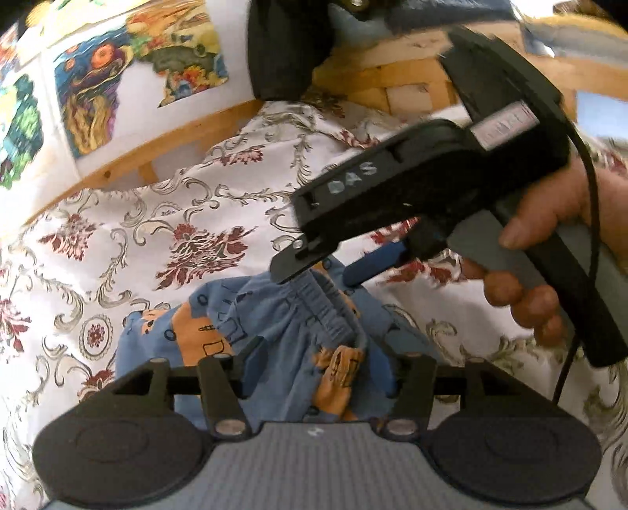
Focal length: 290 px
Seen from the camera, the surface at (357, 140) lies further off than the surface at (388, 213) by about 0.34 metres.
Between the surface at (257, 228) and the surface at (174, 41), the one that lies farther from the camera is the surface at (174, 41).
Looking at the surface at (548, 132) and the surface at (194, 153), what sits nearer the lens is the surface at (548, 132).
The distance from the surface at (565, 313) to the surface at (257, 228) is 0.38 metres.
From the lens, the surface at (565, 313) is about 0.10 metres away.
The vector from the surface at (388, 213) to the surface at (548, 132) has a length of 0.08 metres.
